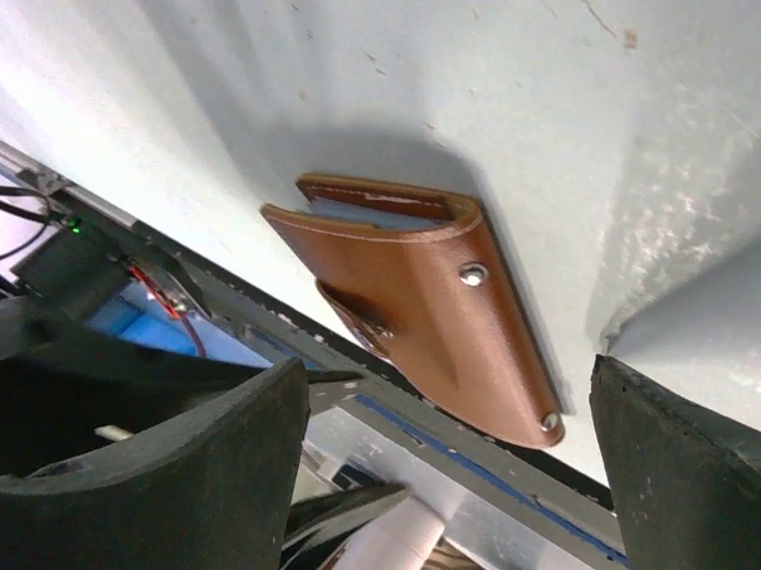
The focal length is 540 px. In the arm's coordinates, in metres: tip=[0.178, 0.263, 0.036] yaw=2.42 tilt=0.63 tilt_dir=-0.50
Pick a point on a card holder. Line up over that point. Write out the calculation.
Card holder: pixel (414, 286)
Going straight down, the gripper lands at: (472, 336)
Gap right in the picture ~ -0.018 m
Gap up in the picture ~ 0.014 m
Picture right, in the arm's axes = (cos(yaw), sin(yaw)) = (cos(2.42), sin(2.42)) = (-0.751, 0.661)
Picture up, in the arm's axes = (-sin(yaw), cos(yaw)) = (-0.661, -0.751)
Move = gap right * picture right + gap up * picture up = -0.018 * (-0.751, 0.661) + 0.014 * (-0.661, -0.751) = (0.004, -0.022) m
New position = tip + move = (0.178, 0.263) + (0.004, -0.022) = (0.182, 0.241) m
Length of the move = sqrt(0.004**2 + (-0.022)**2) = 0.022 m
Lined up before the move (within 0.02 m)? 0.022 >= 0.02, so no
